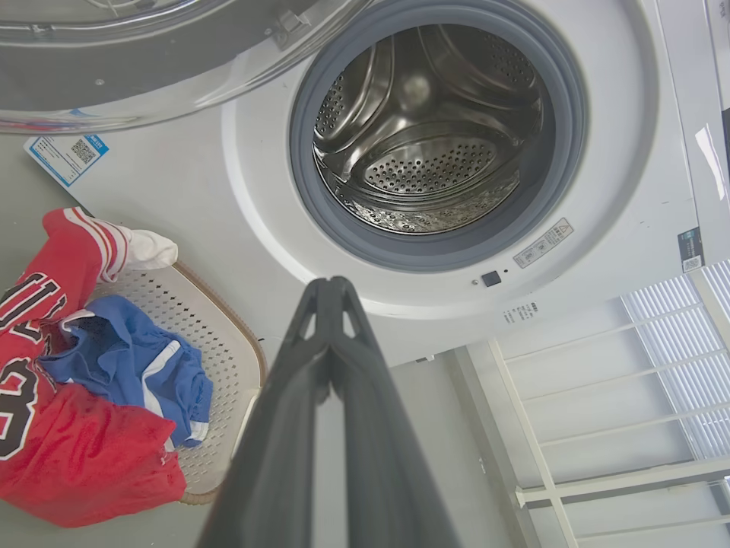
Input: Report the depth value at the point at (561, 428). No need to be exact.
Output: The camera is 157 cm from the point at (561, 428).
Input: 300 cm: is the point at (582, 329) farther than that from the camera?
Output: no
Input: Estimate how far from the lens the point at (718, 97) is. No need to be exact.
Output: The point at (718, 97) sits about 38 cm away.
